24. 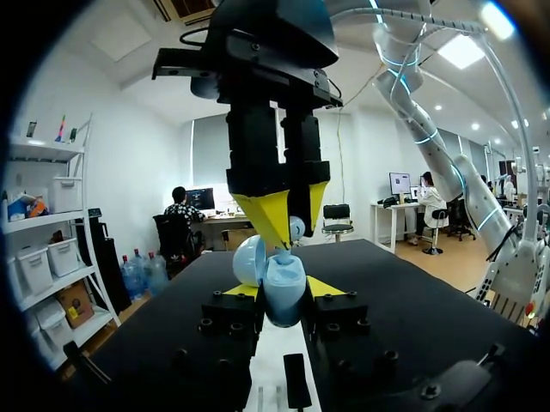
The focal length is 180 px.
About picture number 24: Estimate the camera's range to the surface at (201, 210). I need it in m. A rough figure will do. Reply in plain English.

The surface at (201, 210) sits about 2.6 m away.

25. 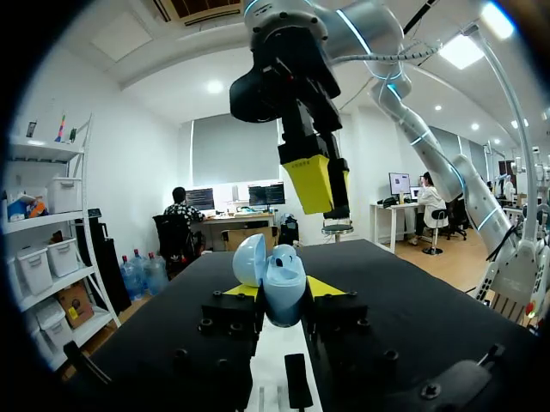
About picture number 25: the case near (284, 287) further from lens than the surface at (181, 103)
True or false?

False

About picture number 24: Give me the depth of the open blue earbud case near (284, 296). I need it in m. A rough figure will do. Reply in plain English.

0.1 m from the camera.

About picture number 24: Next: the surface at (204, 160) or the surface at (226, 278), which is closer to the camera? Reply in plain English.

Closer: the surface at (226, 278)

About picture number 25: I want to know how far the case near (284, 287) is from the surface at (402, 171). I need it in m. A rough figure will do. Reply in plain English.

I'd say 3.5 m.

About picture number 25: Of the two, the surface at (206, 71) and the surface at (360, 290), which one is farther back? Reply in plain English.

The surface at (206, 71), by depth.

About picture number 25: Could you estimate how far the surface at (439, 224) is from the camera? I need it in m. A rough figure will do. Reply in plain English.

It's 1.7 m away.

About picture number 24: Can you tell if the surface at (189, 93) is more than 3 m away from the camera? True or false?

False

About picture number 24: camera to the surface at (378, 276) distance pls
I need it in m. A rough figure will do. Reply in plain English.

The camera is 0.4 m from the surface at (378, 276).

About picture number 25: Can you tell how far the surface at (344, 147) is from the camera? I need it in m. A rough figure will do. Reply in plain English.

Estimated at 2.9 m.

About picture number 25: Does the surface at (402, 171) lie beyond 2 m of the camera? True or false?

True

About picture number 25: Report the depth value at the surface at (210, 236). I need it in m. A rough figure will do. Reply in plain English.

It's about 2.8 m away.

